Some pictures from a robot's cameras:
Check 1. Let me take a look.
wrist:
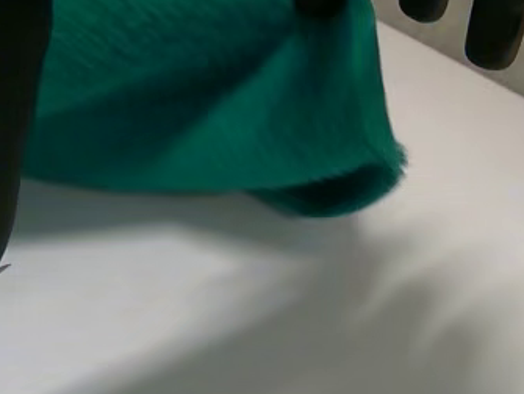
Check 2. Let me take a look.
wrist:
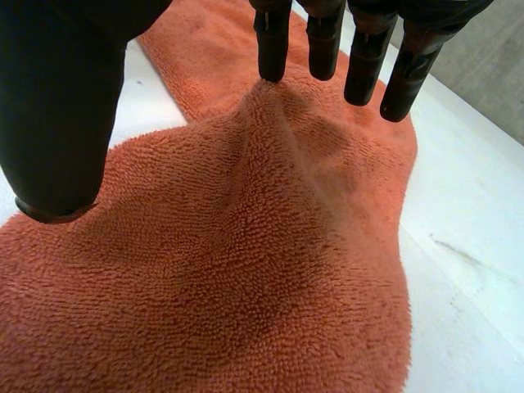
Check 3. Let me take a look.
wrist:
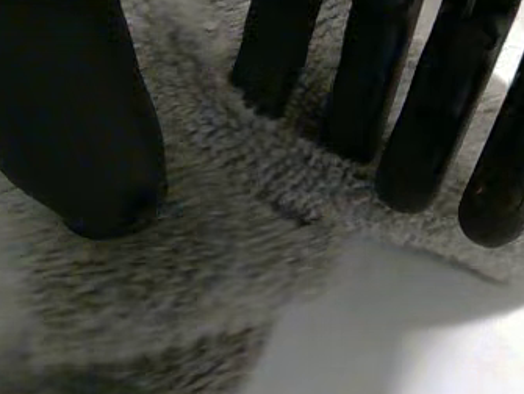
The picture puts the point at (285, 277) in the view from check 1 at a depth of 21.6cm.
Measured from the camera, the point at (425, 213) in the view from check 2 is 27.4cm away.
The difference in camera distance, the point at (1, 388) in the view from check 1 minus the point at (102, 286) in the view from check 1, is -3.9cm.
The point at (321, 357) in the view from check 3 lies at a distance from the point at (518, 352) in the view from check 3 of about 7.6cm.
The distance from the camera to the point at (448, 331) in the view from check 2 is 19.2cm.
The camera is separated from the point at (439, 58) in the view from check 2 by 68.2cm.
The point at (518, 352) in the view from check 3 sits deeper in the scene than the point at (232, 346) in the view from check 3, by 5.1cm.
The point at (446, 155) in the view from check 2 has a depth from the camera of 38.3cm.
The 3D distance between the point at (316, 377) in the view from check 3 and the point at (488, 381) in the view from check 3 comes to 6.0cm.
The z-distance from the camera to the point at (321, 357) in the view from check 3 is 16.1cm.
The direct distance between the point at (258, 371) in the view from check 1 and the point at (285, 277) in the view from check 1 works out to 4.7cm.
